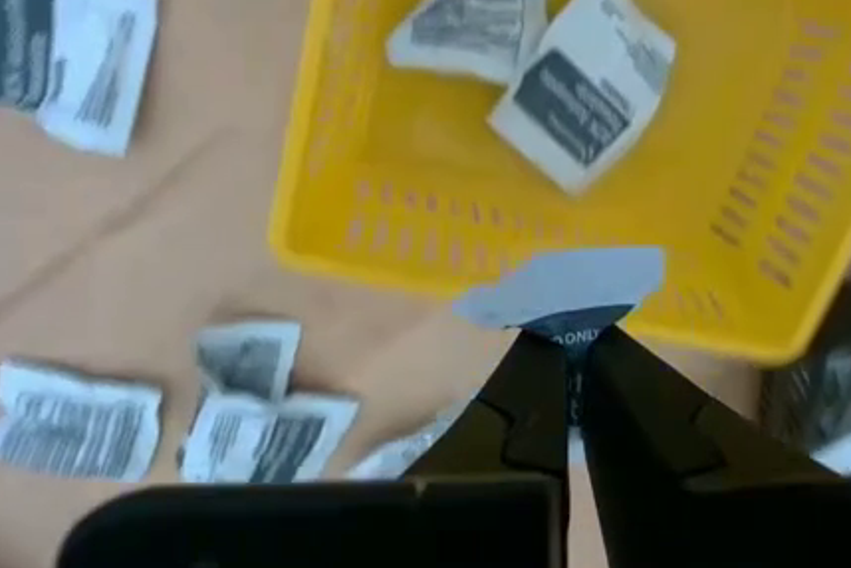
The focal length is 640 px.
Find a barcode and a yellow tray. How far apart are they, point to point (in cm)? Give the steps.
Barcode: at (70, 437), depth ≈ 22.2 cm
Yellow tray: at (814, 10), depth ≈ 19.4 cm
Gap across the image ≈ 28.2 cm
Depth gap = 22.2 − 19.4 = 2.8 cm
Distance = √(gap across the image² + depth gap²) = √(28.2² + 2.8²) = 28.3 cm
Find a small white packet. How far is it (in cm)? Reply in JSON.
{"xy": [34, 30], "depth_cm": 17.3}
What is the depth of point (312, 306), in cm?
22.3
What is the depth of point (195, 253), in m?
0.209
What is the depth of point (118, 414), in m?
0.224
